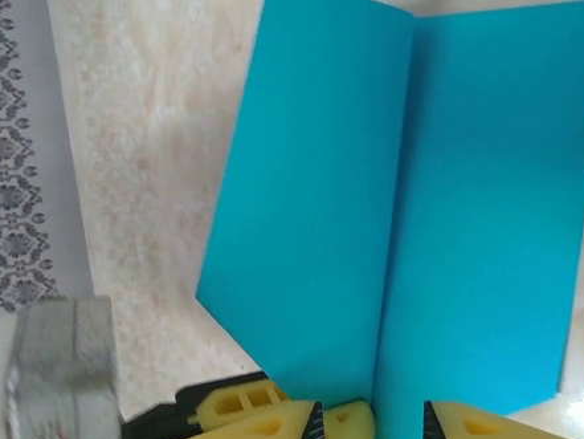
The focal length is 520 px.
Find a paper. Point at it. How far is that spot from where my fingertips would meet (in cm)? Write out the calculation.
Where the fingertips would meet: at (374, 425), depth ≈ 9.3 cm
Paper: at (387, 275), depth ≈ 18.6 cm
Forward = object depth - fingertip depth = 18.6 - 9.3 = 9.3 cm
Right of the fingertips ≈ 0.5 cm
Down from the fingertips ≈ -1.9 cm
Total distance = √(forward² + right² + down²) = √(9.3² + 0.5² + (-1.9)²) = 9.5 cm
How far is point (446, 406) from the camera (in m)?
0.09
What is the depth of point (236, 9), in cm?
24.9
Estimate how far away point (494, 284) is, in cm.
15.1
